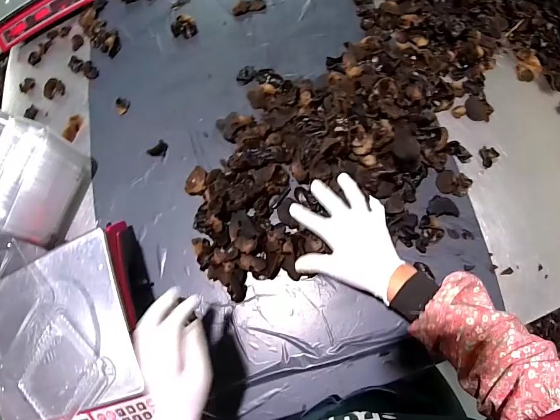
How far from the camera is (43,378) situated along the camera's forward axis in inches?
16.36

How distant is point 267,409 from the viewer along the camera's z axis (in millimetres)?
480

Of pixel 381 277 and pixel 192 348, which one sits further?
pixel 381 277

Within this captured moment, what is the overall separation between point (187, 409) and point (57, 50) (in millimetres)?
803

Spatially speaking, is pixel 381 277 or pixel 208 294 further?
pixel 208 294

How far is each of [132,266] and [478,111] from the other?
589 millimetres

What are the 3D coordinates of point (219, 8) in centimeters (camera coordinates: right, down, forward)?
(-12.7, -40.2, 68.0)

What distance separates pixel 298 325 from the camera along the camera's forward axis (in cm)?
50.1

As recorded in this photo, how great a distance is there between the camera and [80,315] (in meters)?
0.436

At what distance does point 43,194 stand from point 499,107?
2.474ft

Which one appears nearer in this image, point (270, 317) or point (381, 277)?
point (381, 277)

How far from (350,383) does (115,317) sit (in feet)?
1.061

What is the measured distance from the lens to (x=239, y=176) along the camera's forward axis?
549 mm

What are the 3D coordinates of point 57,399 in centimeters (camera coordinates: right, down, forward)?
(-31.1, 23.9, 40.6)

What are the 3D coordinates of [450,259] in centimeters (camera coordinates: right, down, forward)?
(24.2, 6.6, 50.3)

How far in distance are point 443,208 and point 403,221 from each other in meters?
0.067

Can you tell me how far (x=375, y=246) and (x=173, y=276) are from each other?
0.293 meters

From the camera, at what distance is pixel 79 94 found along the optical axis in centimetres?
66.6

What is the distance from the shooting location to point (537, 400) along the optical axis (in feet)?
0.846

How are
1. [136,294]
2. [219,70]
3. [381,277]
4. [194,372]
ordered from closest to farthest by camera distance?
[194,372], [381,277], [136,294], [219,70]

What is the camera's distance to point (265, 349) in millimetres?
501

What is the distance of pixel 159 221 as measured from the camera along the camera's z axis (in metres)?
0.573

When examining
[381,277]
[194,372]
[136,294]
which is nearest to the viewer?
[194,372]
